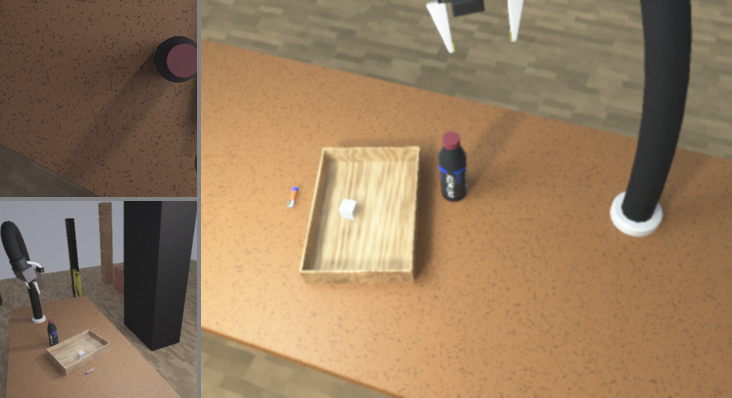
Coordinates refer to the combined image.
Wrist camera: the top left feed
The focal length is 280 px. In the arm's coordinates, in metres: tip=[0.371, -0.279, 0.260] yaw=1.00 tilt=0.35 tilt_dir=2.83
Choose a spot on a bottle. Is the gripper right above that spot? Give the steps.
Bottle: pixel (177, 59)
Where the gripper would land: (130, 78)
Error right in the image ≈ 0.053 m
Error up in the image ≈ 0.033 m
Image right, in the arm's axes = (cos(yaw), sin(yaw)) = (cos(1.00), sin(1.00)) = (0.540, 0.841)
Image up, in the arm's axes = (-sin(yaw), cos(yaw)) = (-0.841, 0.540)
Move = error right × image right + error up × image up = 0.053 × (0.540, 0.841) + 0.033 × (-0.841, 0.540) = (0.001, 0.062) m
Goal = tip + move = (0.371, -0.279) + (0.001, 0.062) = (0.372, -0.217) m
Distance to move = √(0.001² + 0.062²) = 0.062 m
Lined up (within 0.02 m)? 0.062 ≥ 0.02, so no
